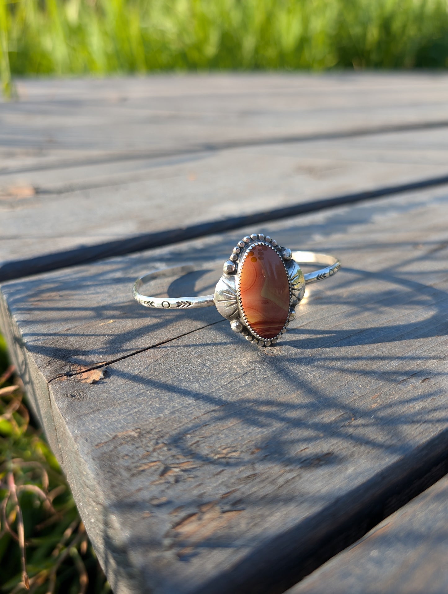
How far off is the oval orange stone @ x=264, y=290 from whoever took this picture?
219 millimetres

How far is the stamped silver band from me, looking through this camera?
218 millimetres

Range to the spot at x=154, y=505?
163 millimetres

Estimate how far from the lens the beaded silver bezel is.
216 millimetres

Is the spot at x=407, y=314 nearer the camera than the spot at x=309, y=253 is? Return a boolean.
true

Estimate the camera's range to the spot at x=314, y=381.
192 millimetres

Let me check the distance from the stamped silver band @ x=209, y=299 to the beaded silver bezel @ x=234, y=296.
7 millimetres

